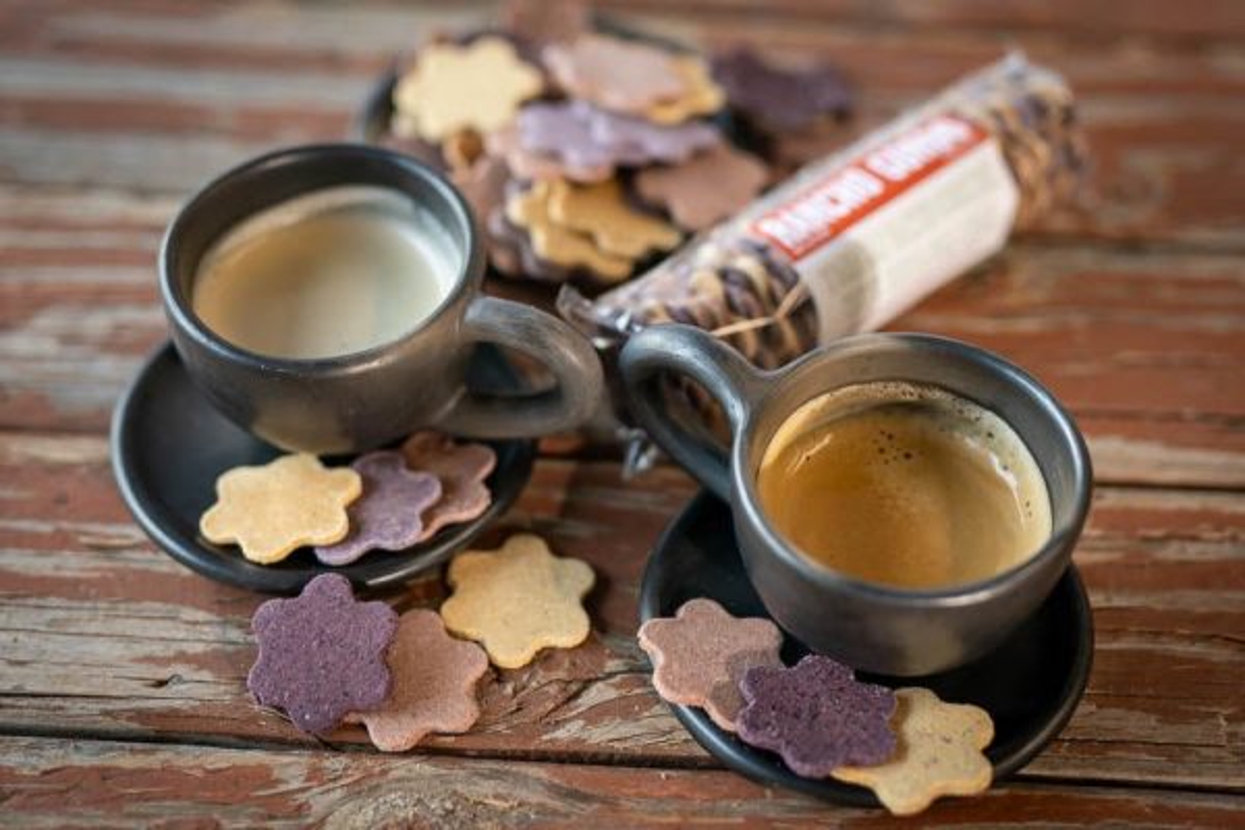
Give me the width of the purple flower cookie near (816, 716), please.
A. 3.8 centimeters B. 7.4 centimeters C. 1.9 centimeters
A
Can the hand, opened 2 centimeters, get around the wrapped cookie package?
A. No B. Yes
A
In the real world, how long is the black saucer near (988, 683)?
A. 19.3 centimeters B. 11.4 centimeters
B
To pick up the dark ceramic cup near (812, 584), how wide is it across?
A. 3.9 centimeters B. 16.5 centimeters C. 33.9 centimeters D. 8.1 centimeters
D
Out of the flower-shaped cookie near (606, 135) and the tan flower cookie near (928, 754), which is closer in?
A. the flower-shaped cookie B. the tan flower cookie
B
How long is the flower-shaped cookie near (606, 135) from one end to the other?
A. 6.2 centimeters B. 50.9 centimeters C. 12.6 centimeters D. 25.3 centimeters
A
What's the camera's distance to the wrapped cookie package?
A. 63.8 centimeters B. 138.7 centimeters
A
